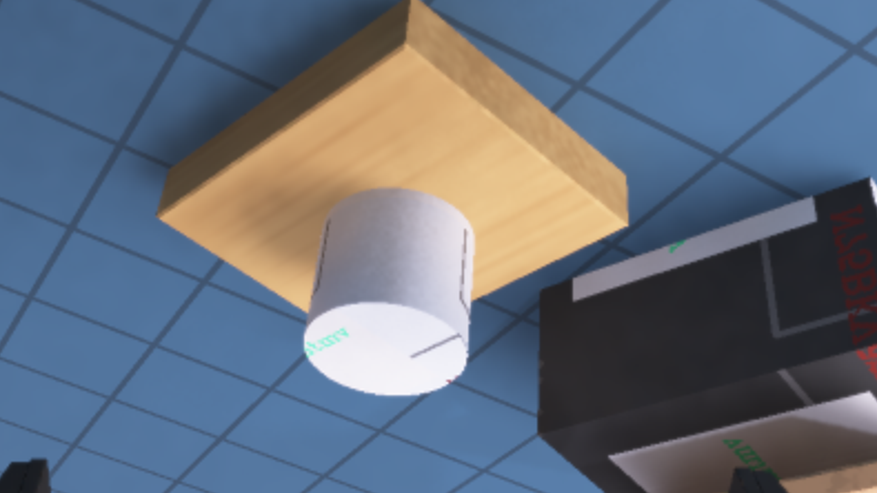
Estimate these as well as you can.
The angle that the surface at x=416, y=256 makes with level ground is 90°.
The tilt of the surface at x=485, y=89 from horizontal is 90°.
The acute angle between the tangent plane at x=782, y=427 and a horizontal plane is 0°.
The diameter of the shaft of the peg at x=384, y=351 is 1 in.
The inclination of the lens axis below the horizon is 39°.
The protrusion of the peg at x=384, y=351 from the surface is 1 in.
